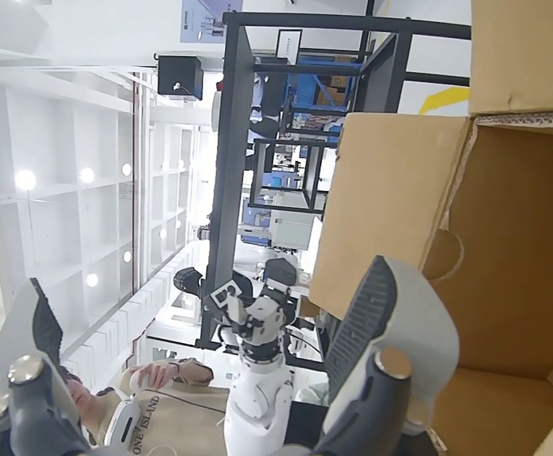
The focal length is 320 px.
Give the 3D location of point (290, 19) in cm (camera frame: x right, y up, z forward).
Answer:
(2.9, 43.1, 68.7)

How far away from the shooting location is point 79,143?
14.392 feet

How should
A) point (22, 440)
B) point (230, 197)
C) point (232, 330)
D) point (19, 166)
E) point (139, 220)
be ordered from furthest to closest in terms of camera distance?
point (139, 220), point (19, 166), point (230, 197), point (232, 330), point (22, 440)

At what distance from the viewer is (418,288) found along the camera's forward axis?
0.297 feet

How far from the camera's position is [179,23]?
10.502 feet

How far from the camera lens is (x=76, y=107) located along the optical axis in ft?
13.95

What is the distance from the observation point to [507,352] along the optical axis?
1.113 feet

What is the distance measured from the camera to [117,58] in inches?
129.61

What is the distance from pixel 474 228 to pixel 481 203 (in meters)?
0.02

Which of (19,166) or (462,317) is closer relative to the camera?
(462,317)

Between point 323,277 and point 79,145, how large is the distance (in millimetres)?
5145

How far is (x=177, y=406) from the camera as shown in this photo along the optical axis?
38.38 inches

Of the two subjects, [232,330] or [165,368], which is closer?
[232,330]

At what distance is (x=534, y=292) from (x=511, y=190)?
10.2cm

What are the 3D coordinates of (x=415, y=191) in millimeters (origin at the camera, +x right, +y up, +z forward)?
(121, 30, 310)

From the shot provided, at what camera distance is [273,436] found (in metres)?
0.52

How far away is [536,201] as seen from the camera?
0.29m

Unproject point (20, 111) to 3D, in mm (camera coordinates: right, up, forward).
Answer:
(-3077, 1422, 3407)

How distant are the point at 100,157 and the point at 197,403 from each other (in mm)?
4942

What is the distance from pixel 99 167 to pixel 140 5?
103.50 inches

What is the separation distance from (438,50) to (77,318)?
17.685ft

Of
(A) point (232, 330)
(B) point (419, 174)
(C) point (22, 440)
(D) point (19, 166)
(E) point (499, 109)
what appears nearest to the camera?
(C) point (22, 440)

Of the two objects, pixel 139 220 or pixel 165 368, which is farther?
pixel 139 220
